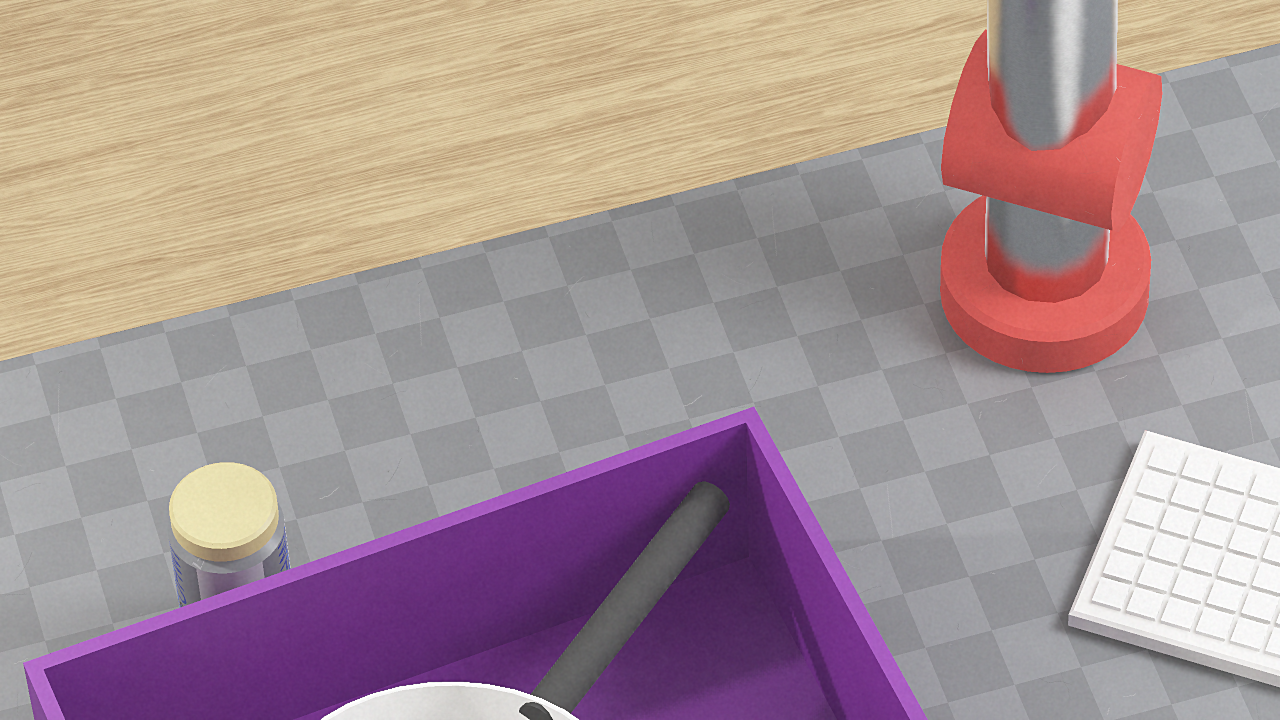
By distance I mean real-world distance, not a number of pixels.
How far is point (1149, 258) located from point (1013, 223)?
0.10 m

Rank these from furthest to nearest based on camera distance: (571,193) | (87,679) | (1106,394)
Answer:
1. (571,193)
2. (1106,394)
3. (87,679)

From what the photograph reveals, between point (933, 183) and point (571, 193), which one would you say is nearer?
point (933, 183)

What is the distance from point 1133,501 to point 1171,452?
0.129 ft

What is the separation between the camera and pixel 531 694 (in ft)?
9.15

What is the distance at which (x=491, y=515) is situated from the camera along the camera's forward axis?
283.7cm

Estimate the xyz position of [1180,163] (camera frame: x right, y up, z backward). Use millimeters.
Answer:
(304, 111, -3124)

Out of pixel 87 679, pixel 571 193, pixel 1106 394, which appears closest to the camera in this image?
pixel 87 679

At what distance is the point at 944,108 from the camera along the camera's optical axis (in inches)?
161.83

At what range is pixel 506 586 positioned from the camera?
9.477 ft

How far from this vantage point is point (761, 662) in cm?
291.5

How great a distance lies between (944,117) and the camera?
410.5 cm

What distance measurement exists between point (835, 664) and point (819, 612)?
2.9cm

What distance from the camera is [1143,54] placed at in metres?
4.14

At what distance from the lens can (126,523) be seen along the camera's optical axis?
9.799 ft

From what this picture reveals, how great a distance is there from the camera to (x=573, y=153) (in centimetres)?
409.3

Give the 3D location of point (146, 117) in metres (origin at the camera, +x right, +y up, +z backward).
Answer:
(-0.367, 0.180, -4.127)

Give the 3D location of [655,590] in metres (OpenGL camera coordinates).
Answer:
(0.008, -0.118, -2.836)

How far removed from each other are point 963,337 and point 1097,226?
0.437 feet

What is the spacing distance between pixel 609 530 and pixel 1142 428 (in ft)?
1.04

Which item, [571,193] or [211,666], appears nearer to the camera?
[211,666]

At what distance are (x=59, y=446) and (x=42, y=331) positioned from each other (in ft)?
3.25

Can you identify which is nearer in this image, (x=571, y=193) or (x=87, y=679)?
(x=87, y=679)
